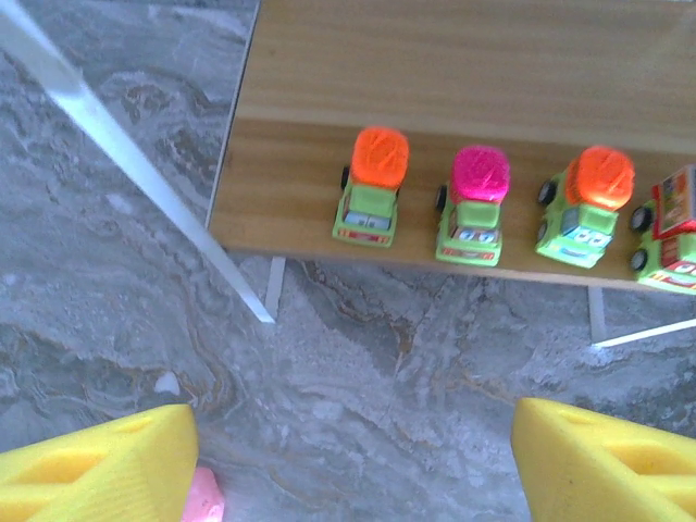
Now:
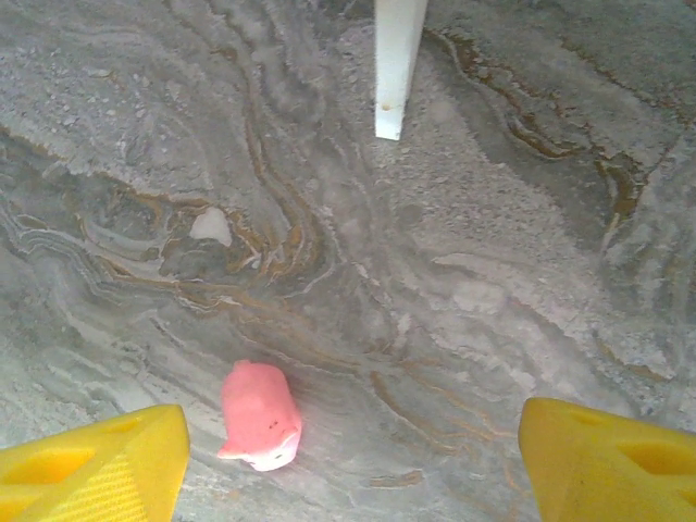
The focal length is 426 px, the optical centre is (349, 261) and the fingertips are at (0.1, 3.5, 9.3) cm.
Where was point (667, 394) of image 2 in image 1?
[439, 456]
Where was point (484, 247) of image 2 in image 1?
[328, 379]
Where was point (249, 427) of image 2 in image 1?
[189, 505]
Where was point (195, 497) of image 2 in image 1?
out of view
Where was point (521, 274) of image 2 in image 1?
[350, 393]
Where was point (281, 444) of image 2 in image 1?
[209, 514]
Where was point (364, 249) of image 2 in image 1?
[259, 388]
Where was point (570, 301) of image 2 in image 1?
[379, 407]
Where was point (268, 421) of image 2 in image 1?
[201, 501]
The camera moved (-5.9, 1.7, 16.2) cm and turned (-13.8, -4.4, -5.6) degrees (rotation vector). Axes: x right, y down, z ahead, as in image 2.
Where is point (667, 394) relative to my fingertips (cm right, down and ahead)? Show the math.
In image 1: (439, 456)
Lens distortion: small
With the camera's turn undone = (439, 456) rotated by (13.8, 4.4, 5.6) degrees = (452, 353)
Parallax in x = 452 - 667 = -215 px
Pixels from centre = 452 - 349 = 103 px
Depth = (focal length · move right - pixels from centre · move ahead) / parallax = (426 · (-5.9) - 103 · 16.2) / (-215) = (-2513.4 - 1668.6) / (-215) = -4182 / (-215) = 19.5 cm
Right of the camera ≈ 14.8 cm
Down from the camera ≈ 6.1 cm
Offset = (right, down, depth) - fingertips = (14.8, 6.1, 19.5) - (0.1, 3.5, 9.3) = (14.7, 2.6, 10.2) cm
Between the fingers? no
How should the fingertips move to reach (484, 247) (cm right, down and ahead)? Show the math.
In image 1: (328, 379)
Lens distortion: small
With the camera's turn undone = (328, 379) rotated by (13.8, 4.4, 5.6) degrees = (355, 273)
Parallax in x = 355 - 484 = -129 px
Pixels from centre = 355 - 349 = 6 px
Depth = (focal length · move right - pixels from centre · move ahead) / parallax = (426 · (-5.9) - 6 · 16.2) / (-129) = (-2513.4 - 97.2) / (-129) = -2610.6 / (-129) = 20.2 cm
Right of the camera = (x - centre x) · depth / focal length = (484 - 349) · 20.2 / 426 = 6.4 cm
Down from the camera = (y - centre y) · depth / focal length = (247 - 261) · 20.2 / 426 = -0.7 cm
Offset = (right, down, depth) - fingertips = (6.4, -0.7, 20.2) - (0.1, 3.5, 9.3) = (6.3, -4.2, 10.9) cm
Between the fingers? no
